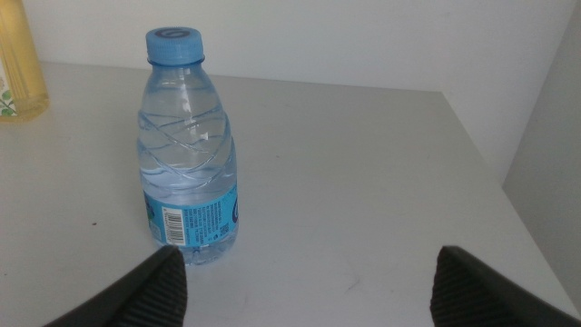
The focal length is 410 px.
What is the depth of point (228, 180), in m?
0.282
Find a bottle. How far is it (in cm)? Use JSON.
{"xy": [186, 151], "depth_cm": 25.3}
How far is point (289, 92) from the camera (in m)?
0.592
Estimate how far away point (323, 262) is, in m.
0.308
